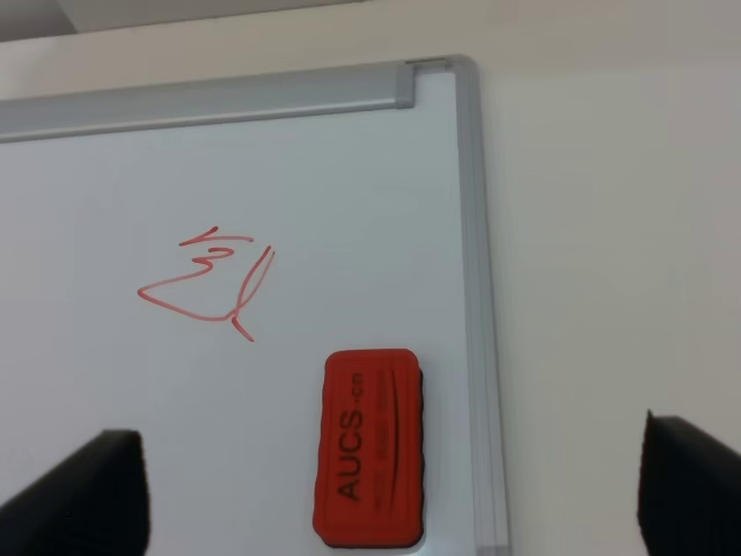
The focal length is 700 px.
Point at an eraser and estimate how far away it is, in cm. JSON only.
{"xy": [367, 445], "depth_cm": 39.2}
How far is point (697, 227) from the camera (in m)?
0.462
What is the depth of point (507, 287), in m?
0.460
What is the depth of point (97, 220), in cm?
54.1
